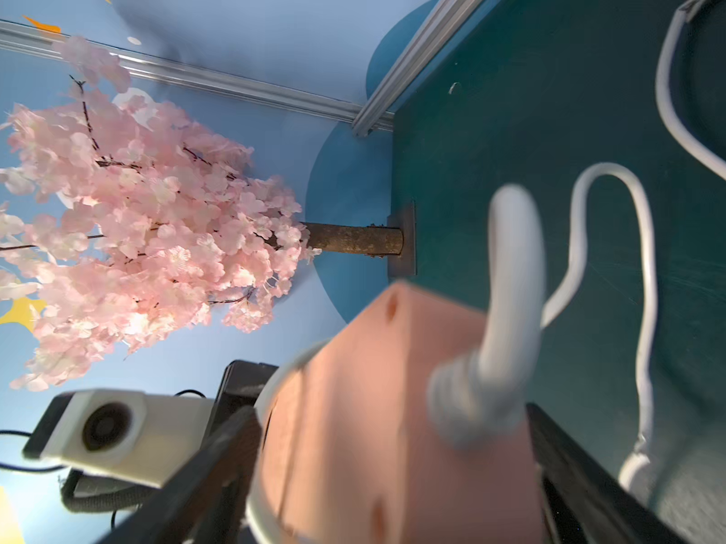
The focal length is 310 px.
Need the farther of point <172, 26> and point <649, 352> from the camera. Answer: point <172, 26>
Need the farther of point <389, 169> and point <564, 125> from the camera. Answer: point <389, 169>
Need the farther of point <161, 106> and point <81, 105> from the camera. Answer: point <161, 106>
If I'm looking through this camera, how far away is point <186, 422>, in mm? Roughly is fine. Leave out the unit. Answer: 203
how far is it point <186, 422> to point <161, 106>
Give it in mm. Roughly is fine. Leave out the unit. Answer: 604
Checking: how far is point <649, 352> from point <389, 169>, in mm? Roughly is fine. Leave out the unit. Answer: 614
If you measured straight from point <81, 105> to point <172, 26> with a ruler, what would you get, in mm? Roughly is fine. Leave out the unit. Answer: 202
